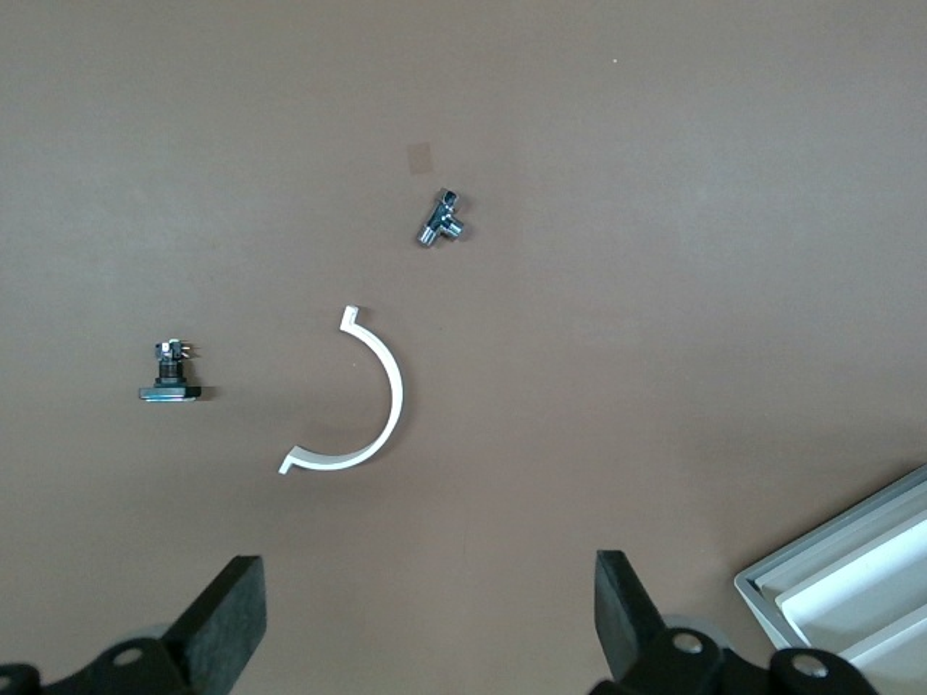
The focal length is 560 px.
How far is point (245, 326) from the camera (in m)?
0.594
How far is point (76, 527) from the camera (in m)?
0.631
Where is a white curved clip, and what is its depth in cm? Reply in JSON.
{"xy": [307, 459], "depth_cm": 59.8}
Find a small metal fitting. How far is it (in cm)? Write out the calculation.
Pixel: (168, 390)
Opposite edges: (170, 339), (170, 401)
Apparent size = 401 - 339 = 62 px
Real size ≈ 6.6 cm
Distance = focal length · real size / apparent size = 560 · 6.6 / 62 = 59.6 cm
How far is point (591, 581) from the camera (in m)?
0.622
